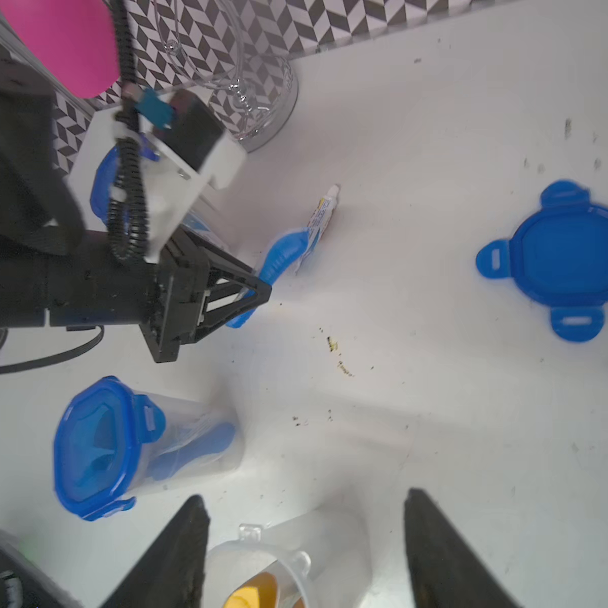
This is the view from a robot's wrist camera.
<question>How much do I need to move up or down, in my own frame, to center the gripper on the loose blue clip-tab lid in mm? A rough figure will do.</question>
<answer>up 10 mm</answer>
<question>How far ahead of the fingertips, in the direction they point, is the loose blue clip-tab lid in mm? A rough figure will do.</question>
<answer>195 mm</answer>
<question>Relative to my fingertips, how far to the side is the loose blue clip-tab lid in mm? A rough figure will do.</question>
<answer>right 221 mm</answer>
